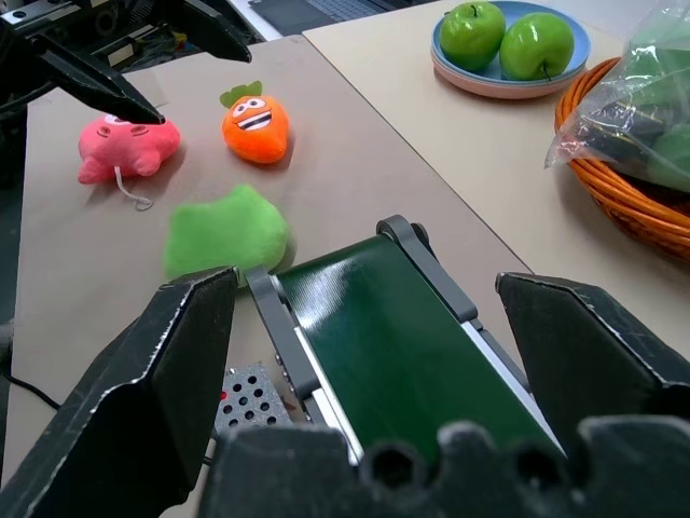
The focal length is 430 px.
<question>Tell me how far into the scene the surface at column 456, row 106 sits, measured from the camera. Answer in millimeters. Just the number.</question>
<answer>513</answer>
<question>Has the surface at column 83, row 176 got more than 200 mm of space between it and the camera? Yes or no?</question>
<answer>yes</answer>
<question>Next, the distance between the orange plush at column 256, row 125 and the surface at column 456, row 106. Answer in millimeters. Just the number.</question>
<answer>247</answer>
